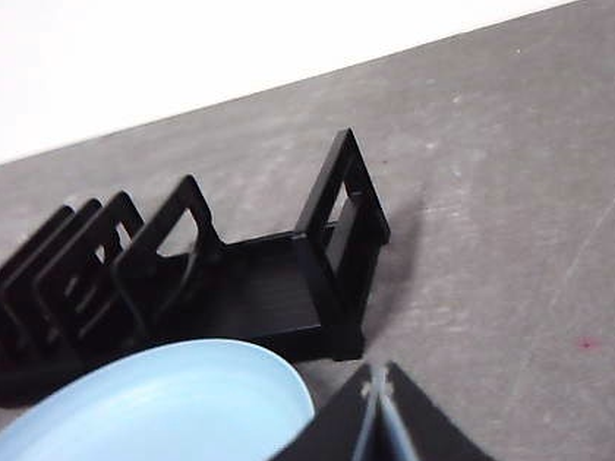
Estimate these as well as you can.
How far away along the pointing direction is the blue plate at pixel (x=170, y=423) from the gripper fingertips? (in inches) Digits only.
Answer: 6.7
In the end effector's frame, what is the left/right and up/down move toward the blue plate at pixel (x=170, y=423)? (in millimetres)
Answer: left: 107, down: 133
